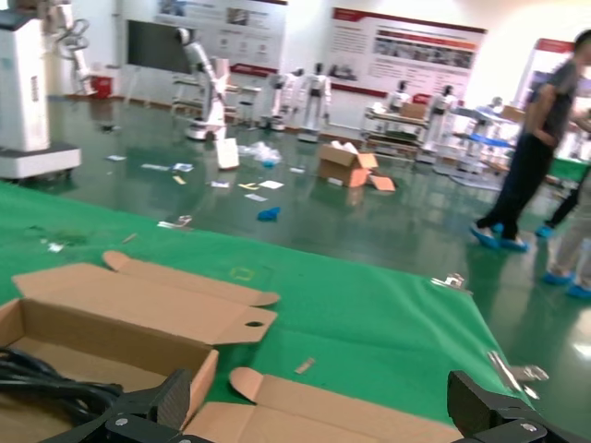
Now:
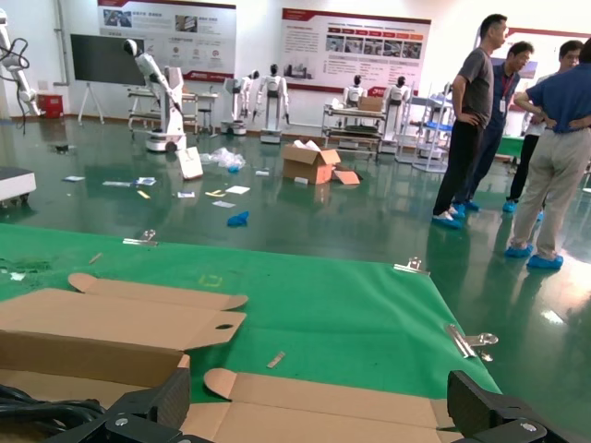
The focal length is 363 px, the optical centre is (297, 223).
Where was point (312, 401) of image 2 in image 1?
[341, 417]
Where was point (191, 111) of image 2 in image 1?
[233, 102]
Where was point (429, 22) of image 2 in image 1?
[483, 31]
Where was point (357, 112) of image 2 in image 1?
[399, 118]
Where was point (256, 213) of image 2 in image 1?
[286, 210]
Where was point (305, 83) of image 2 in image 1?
[348, 84]
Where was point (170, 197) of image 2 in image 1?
[204, 185]
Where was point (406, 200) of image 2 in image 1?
[440, 212]
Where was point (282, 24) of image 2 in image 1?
[331, 23]
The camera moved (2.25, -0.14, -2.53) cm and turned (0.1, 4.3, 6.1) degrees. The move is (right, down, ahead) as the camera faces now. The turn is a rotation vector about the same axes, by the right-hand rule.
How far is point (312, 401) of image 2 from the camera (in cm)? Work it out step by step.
Same point in image 1: (341, 417)
Lens distortion: small
Without the rotation = (341, 417) rotated by (-0.1, -4.3, -6.1) degrees = (334, 412)
Disparity in x = 334 - 312 = 22 px
Pixels from centre = 334 - 297 = 37 px
Depth = (focal length · move right - pixels from centre · move ahead) / disparity = (363 · 2.25 - 37 · (-2.53)) / 22 = (816.75 - (-93.61)) / 22 = 910.36 / 22 = 41.4 cm
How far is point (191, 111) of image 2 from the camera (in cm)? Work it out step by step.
Same point in image 1: (233, 102)
Lens distortion: small
Without the rotation = (233, 102) rotated by (-0.1, -4.3, -6.1) degrees = (192, 110)
Disparity in x = 192 - 191 = 1 px, too small to triangulate
Depth ≈ 630.1 cm
